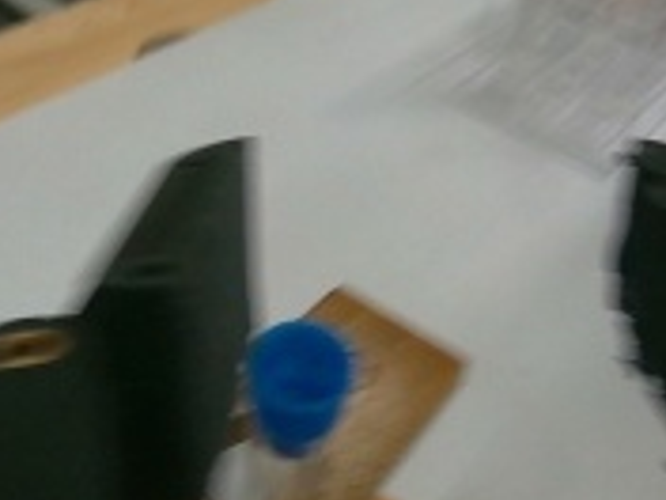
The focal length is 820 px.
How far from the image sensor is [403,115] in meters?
0.39

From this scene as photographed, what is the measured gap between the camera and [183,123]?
373 millimetres

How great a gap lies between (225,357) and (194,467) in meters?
0.01

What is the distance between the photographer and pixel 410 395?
170 millimetres

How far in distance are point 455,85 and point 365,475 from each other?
292 millimetres

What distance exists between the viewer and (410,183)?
0.35 meters

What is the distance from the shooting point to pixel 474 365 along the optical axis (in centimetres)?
28.6

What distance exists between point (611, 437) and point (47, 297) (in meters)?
0.20

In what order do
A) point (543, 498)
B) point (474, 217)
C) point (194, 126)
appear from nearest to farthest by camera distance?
1. point (543, 498)
2. point (474, 217)
3. point (194, 126)

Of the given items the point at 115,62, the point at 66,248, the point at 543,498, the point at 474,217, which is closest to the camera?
the point at 543,498

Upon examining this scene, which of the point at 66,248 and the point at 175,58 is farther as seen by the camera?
the point at 175,58

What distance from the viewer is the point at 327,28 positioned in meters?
0.45

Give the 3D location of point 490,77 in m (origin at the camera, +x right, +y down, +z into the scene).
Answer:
(0.082, -0.090, 0.420)

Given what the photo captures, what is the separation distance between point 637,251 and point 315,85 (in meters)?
0.33

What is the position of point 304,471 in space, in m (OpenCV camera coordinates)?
(-0.005, 0.038, 0.146)

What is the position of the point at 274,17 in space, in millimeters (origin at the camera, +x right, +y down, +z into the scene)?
(-33, -131, 452)

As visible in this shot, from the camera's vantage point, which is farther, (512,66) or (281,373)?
(512,66)

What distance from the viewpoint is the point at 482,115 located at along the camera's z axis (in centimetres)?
39.5

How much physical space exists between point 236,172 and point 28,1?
1.68m

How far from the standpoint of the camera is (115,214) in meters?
0.33

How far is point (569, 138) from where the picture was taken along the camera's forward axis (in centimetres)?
38.3

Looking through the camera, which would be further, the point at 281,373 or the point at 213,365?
the point at 281,373

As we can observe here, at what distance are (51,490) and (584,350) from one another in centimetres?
26.1
